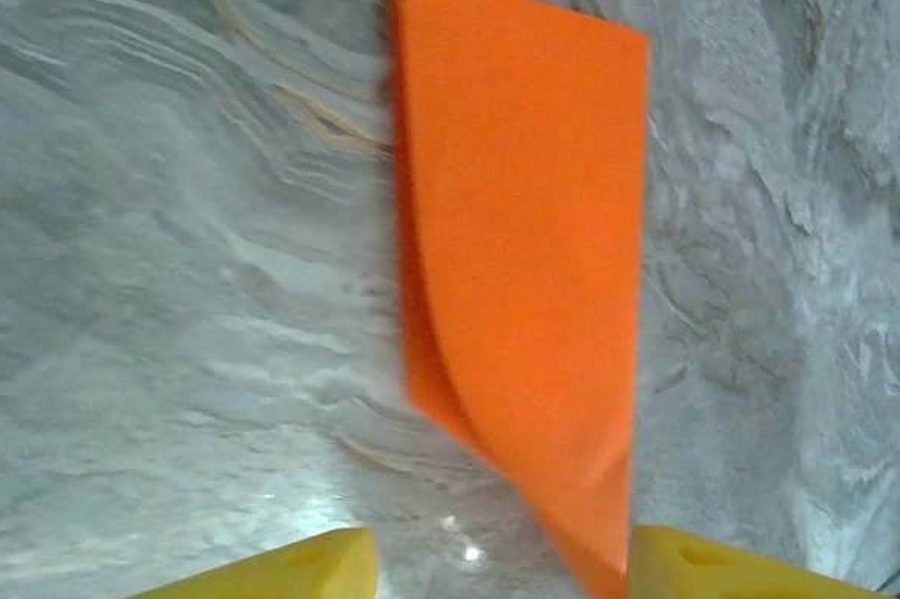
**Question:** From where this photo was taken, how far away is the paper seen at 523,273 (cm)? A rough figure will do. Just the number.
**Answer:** 17

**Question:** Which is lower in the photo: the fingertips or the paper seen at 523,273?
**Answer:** the fingertips

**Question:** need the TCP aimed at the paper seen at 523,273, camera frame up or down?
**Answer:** up

